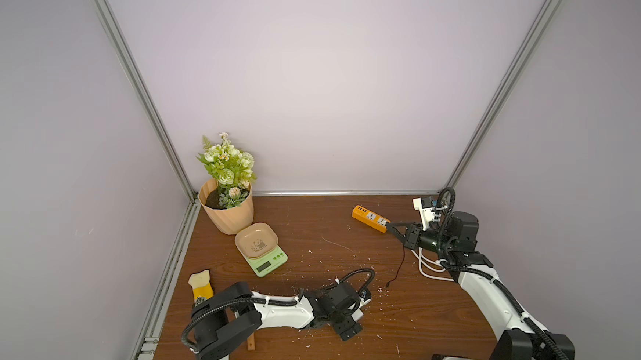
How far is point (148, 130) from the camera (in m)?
0.960
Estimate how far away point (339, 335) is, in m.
0.776
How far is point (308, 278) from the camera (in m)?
0.963
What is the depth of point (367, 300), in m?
0.773
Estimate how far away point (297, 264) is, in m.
1.007
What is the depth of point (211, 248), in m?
1.050
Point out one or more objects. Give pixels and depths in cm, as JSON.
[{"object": "beige panda scale bowl", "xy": [256, 239], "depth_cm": 102.9}, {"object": "beige flower pot", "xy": [239, 219], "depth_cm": 99.2}, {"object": "green white artificial flowers", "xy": [232, 169], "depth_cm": 94.0}]
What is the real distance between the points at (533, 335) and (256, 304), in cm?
46.3
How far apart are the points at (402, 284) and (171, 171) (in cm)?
102.3
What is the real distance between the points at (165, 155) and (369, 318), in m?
0.980
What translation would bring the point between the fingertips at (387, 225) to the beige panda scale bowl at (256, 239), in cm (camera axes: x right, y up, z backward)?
-43.1, -6.1, -23.6
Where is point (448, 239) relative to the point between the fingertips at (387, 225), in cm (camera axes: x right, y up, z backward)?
9.8, -2.9, 15.5
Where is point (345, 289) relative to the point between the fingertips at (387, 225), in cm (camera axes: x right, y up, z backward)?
-14.2, -15.9, 11.5
